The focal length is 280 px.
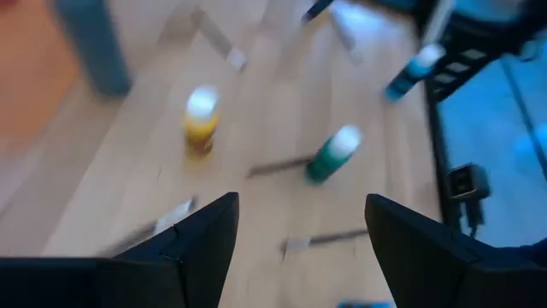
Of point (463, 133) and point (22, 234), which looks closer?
point (22, 234)

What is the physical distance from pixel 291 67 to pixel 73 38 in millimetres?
300

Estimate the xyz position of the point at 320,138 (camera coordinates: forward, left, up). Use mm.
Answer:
(411, -65, 28)

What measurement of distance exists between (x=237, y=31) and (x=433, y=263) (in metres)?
0.479

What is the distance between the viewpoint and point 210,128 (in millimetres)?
293

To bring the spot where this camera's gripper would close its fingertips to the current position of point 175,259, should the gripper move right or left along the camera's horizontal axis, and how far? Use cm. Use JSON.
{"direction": "left", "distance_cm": 3.1}

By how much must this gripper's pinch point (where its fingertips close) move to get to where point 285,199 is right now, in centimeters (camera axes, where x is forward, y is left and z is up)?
(24.3, -0.1, -3.5)

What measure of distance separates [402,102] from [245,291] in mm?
409

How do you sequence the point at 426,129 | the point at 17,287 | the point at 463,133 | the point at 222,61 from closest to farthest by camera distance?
the point at 17,287 < the point at 222,61 < the point at 426,129 < the point at 463,133

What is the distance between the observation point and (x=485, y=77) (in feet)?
6.896

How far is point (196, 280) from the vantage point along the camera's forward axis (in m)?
0.066

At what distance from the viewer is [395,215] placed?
0.278ft

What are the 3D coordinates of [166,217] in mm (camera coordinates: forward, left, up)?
(307, 122, -68)

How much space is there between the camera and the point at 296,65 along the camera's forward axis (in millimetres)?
468

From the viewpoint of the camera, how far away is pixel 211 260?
0.075 metres

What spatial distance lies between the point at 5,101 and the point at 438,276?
444mm

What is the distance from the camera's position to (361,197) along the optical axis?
38.3cm

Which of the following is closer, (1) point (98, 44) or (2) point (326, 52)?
(1) point (98, 44)

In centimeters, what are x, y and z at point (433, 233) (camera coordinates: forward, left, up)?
(7.2, -4.1, -2.0)

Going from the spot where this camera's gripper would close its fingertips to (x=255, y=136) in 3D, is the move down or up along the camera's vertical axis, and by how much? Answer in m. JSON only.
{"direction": "up", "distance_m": 0.047}

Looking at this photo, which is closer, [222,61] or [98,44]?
[98,44]

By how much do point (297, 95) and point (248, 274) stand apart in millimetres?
271

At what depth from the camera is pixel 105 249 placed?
27.9 centimetres

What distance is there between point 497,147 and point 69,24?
2.210 m

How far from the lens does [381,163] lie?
420mm

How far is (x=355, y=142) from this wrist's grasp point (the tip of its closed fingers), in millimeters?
206

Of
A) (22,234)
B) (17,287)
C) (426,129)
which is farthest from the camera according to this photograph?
(426,129)
